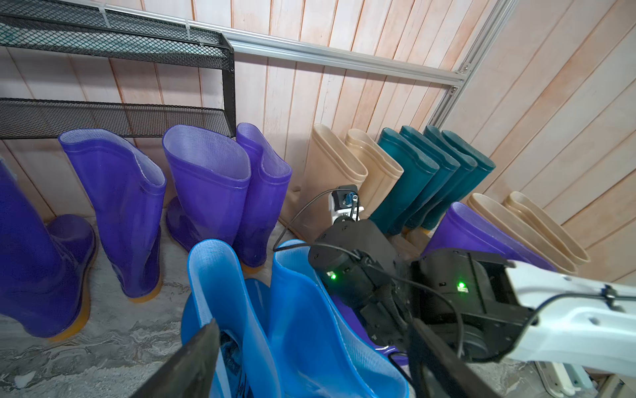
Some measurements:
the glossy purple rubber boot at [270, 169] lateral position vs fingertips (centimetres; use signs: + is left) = +6.1
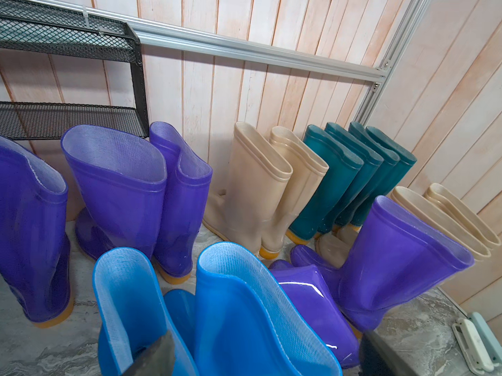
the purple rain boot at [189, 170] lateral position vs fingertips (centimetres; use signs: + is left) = +10.5
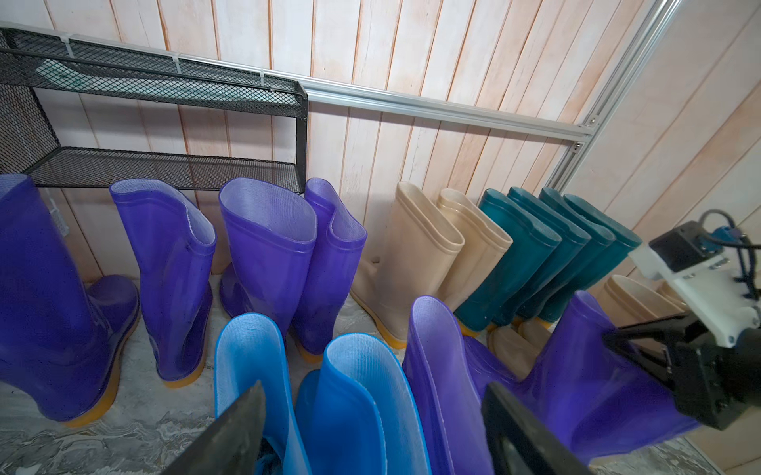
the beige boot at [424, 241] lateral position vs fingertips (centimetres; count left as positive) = -7.3
